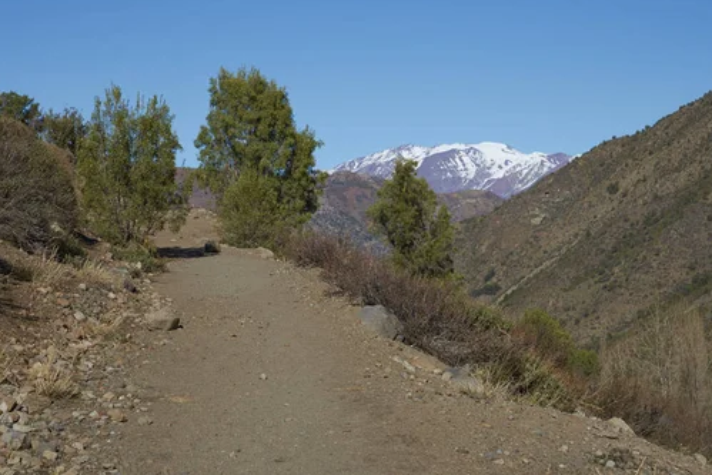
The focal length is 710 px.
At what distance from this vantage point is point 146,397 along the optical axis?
754 centimetres

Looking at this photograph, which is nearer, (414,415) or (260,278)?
(414,415)

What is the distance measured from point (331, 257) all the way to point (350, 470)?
10.9 m

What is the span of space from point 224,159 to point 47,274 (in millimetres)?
23196

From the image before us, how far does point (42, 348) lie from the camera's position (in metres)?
8.36

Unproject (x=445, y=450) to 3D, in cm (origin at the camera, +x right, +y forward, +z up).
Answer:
(82, 651, -193)

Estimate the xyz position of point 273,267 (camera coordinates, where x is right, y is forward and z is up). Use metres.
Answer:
(-2.12, 18.33, -0.77)

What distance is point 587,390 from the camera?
11.4 metres

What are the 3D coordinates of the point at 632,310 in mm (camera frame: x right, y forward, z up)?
(23144, 59635, -6079)

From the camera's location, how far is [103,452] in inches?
227

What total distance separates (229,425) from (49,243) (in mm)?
9441

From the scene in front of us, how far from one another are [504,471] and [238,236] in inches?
826

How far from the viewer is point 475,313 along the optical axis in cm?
1292

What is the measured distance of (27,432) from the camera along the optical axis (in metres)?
5.79

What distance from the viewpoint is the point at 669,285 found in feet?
200

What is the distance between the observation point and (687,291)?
189 ft

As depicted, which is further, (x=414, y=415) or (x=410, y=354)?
(x=410, y=354)

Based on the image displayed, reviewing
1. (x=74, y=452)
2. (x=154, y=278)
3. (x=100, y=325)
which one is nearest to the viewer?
(x=74, y=452)

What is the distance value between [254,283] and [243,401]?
27.0 feet

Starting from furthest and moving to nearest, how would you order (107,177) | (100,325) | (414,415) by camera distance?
(107,177)
(100,325)
(414,415)

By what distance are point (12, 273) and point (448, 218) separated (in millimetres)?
20901

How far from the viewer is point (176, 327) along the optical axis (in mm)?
11112

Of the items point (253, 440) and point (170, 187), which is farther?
point (170, 187)
